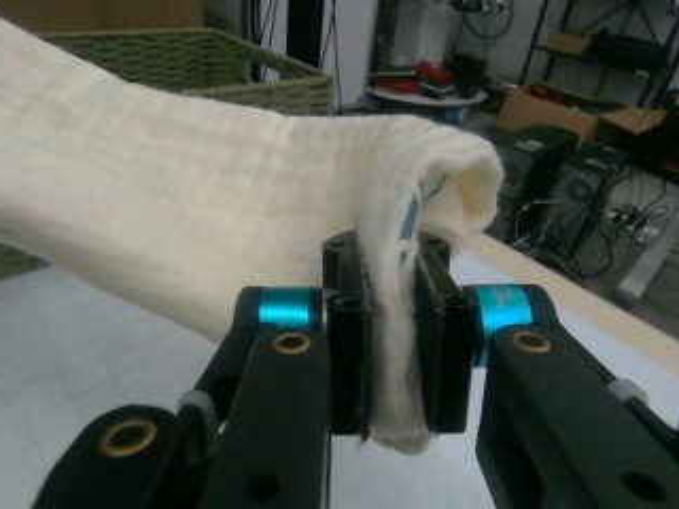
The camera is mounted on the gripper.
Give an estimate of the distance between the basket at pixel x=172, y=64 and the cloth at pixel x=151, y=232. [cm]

Somewhere around 52.8 cm.

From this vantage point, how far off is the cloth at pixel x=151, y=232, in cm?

I'd estimate 14.8 cm.

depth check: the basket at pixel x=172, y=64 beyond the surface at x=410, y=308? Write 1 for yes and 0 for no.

1

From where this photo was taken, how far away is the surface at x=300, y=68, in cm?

I'd estimate 47.5 cm.

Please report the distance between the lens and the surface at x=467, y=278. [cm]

Close to 40.2 cm.

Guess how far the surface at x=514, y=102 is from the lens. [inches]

101.2 in, roughly.

